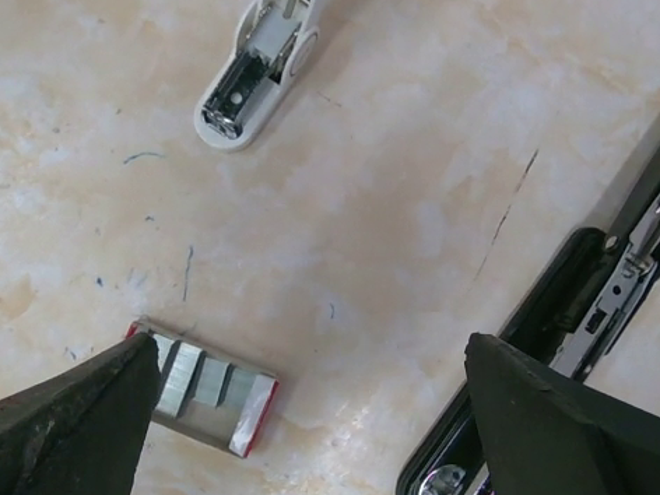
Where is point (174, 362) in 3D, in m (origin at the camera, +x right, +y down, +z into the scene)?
(-0.069, 0.051, 0.239)

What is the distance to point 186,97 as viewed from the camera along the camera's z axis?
24.6 centimetres

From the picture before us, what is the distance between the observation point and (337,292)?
24.5 centimetres

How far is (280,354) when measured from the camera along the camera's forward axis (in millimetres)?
242

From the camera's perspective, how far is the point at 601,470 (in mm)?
79

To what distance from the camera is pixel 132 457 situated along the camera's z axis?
0.12m

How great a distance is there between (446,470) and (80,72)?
0.24 metres

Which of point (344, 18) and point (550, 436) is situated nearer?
point (550, 436)

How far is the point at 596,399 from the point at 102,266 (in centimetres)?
20.7

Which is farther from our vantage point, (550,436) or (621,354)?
(621,354)

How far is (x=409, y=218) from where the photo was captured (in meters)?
0.25

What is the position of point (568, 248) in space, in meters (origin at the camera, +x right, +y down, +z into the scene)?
(0.107, 0.000, 0.245)

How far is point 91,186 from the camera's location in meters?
0.24

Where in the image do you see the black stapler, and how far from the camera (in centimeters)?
(645, 232), 22.8 centimeters

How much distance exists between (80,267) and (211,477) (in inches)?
4.31

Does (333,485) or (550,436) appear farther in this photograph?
(333,485)

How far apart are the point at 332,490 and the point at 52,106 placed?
0.21 meters

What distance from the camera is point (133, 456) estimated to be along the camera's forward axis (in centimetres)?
12.6
